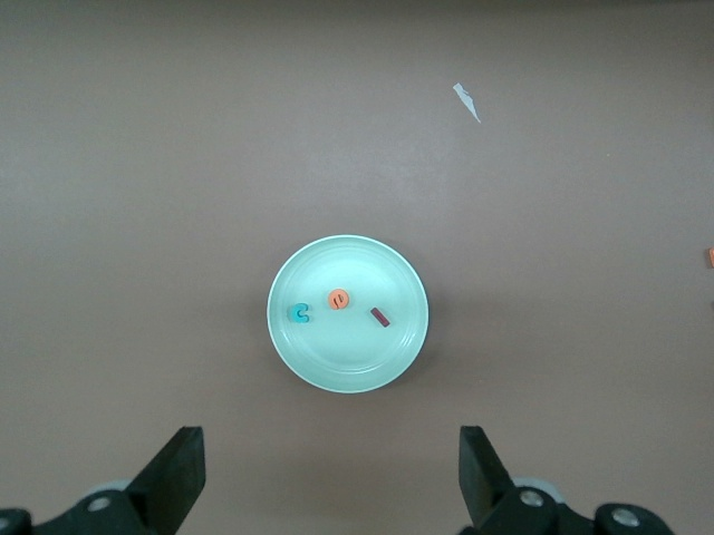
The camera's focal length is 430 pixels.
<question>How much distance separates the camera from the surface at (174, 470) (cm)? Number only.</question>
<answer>12.6</answer>
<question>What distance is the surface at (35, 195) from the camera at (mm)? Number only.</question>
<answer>560</answer>
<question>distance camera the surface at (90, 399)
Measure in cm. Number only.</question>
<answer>58.7</answer>
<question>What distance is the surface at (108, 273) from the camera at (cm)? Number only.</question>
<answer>56.6</answer>
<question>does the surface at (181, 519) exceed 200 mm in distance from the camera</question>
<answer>No</answer>
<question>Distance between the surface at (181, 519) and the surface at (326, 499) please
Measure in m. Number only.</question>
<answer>0.510</answer>
